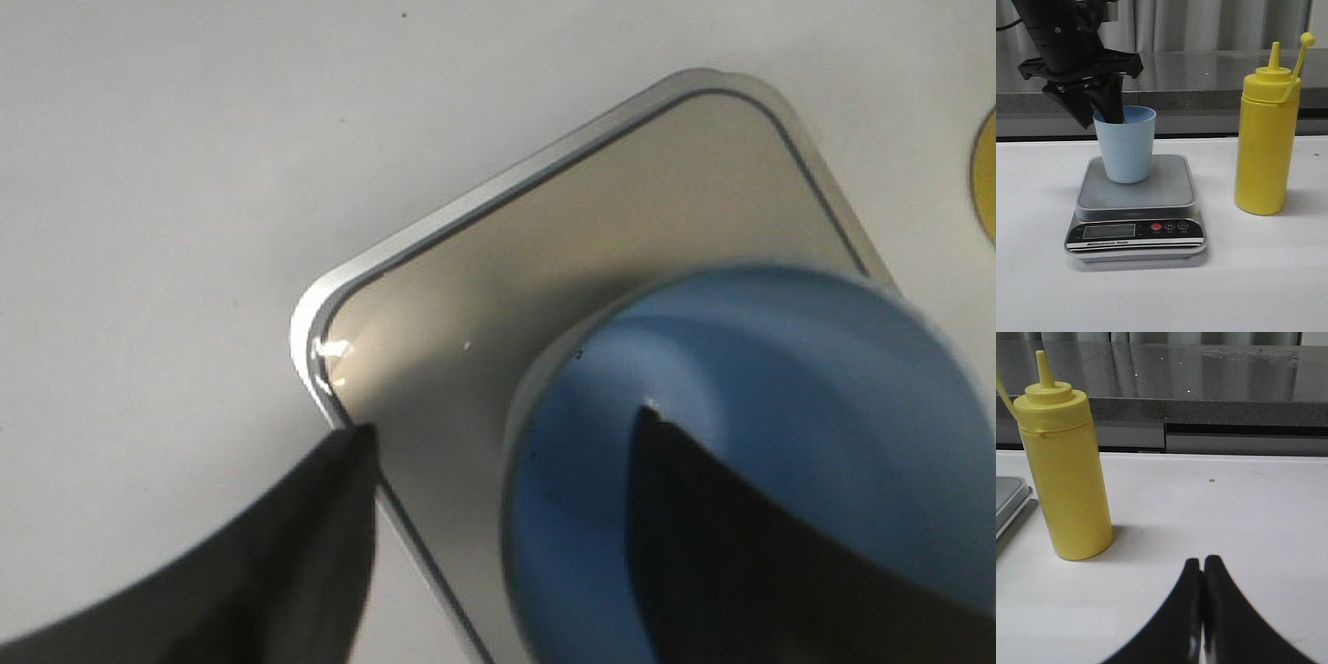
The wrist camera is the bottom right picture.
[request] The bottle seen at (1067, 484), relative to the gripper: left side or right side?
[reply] Left
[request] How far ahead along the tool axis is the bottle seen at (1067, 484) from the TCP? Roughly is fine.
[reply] 19 cm
